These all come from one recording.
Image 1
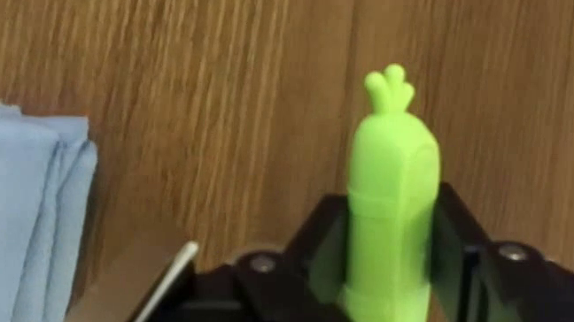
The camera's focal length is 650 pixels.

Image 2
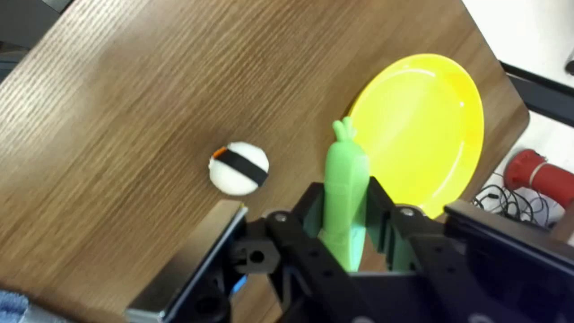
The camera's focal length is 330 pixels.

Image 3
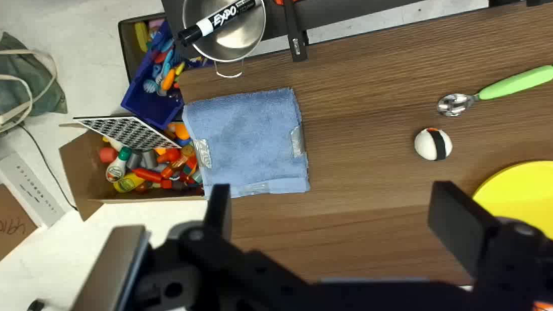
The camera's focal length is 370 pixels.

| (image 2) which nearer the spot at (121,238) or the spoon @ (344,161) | spoon @ (344,161) |
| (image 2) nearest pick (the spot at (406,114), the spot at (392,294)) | spot at (392,294) |
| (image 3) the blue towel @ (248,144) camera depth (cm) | 57.0 |
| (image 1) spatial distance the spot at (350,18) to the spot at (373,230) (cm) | 8.9 |
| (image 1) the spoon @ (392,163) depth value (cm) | 15.5 |
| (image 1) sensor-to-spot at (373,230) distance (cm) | 15.8 |
